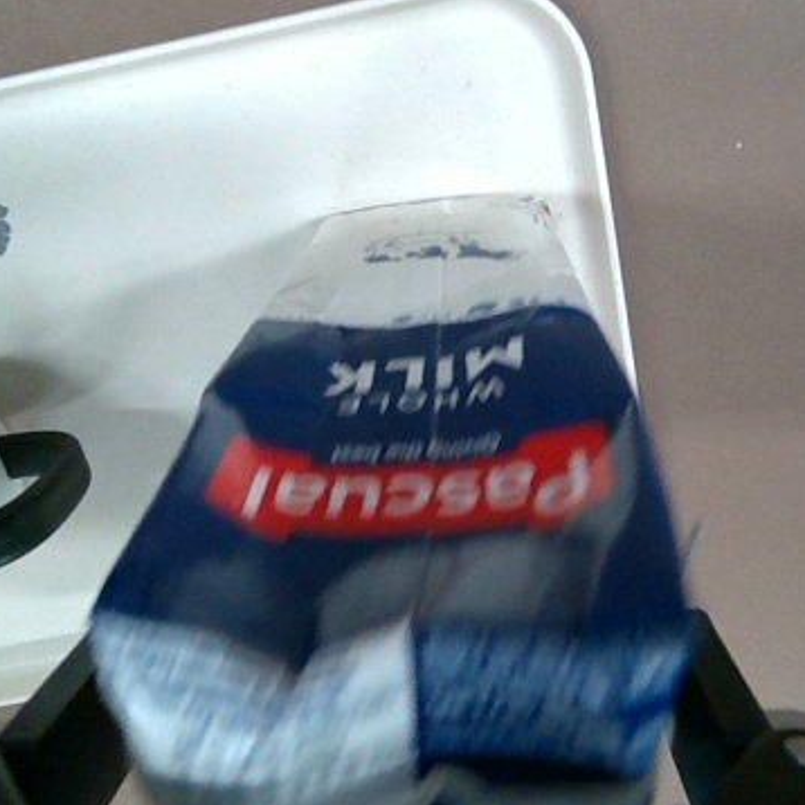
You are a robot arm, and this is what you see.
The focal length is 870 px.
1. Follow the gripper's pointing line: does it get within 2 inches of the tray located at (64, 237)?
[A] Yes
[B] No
B
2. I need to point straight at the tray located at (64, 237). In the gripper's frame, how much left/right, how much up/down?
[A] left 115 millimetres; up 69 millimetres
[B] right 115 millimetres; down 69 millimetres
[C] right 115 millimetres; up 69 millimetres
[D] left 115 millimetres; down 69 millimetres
A
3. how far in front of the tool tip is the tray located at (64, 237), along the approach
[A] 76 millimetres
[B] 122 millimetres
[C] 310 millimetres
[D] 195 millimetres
B
